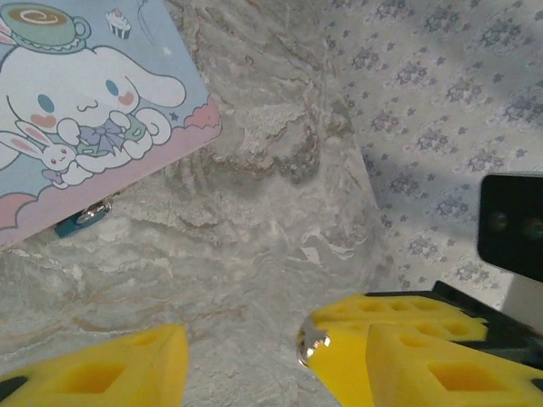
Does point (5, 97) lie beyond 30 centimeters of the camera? No.
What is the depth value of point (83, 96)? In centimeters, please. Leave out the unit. 16.6
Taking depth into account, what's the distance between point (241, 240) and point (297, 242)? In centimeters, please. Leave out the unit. 8.9
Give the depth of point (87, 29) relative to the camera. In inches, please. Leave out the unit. 6.9
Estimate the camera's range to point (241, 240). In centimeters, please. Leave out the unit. 33.6
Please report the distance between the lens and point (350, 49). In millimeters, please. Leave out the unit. 609
